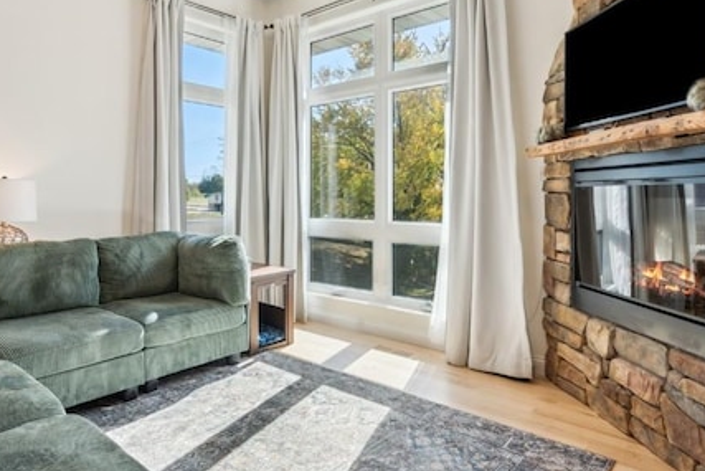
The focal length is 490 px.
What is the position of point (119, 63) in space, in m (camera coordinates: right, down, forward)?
(-1.71, -1.26, 3.32)

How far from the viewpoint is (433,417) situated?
8.12 ft

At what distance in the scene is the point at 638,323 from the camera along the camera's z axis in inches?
92.2

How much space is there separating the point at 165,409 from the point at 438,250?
2111 mm

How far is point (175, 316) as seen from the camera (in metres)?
2.68

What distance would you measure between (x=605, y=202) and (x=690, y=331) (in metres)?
0.72

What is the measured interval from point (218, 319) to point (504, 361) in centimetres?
171

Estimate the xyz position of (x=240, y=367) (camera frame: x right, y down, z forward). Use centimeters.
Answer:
(-70, 80, 299)

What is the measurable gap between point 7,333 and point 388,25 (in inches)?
126

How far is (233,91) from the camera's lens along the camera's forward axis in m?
4.02

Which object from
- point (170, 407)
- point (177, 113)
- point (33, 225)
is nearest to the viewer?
point (170, 407)

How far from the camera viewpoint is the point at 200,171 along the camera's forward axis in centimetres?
395

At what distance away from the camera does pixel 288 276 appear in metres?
3.49

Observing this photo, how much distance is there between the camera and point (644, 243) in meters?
2.39

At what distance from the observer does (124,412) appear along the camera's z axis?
234 cm

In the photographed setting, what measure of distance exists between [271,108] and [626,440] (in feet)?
10.8

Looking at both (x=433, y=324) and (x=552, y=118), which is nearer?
(x=552, y=118)

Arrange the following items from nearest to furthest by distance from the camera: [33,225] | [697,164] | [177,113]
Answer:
[697,164], [33,225], [177,113]

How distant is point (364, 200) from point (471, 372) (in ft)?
4.96

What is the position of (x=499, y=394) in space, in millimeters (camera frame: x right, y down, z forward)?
(782, 852, 2827)

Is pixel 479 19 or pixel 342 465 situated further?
pixel 479 19

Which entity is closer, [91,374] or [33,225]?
[91,374]

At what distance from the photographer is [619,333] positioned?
2441mm
